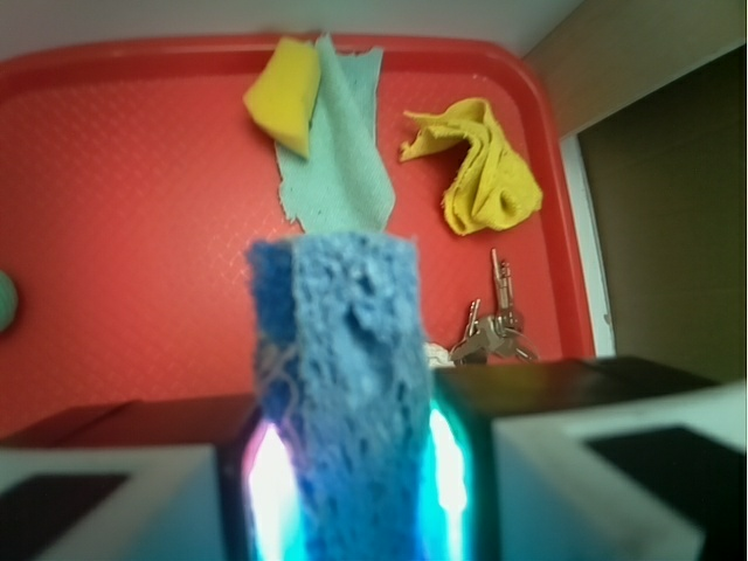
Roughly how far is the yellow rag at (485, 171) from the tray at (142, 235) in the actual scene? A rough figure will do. Around 8 inches.
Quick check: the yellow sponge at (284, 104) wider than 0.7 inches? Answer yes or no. Yes.
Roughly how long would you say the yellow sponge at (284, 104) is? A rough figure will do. Around 2 inches.
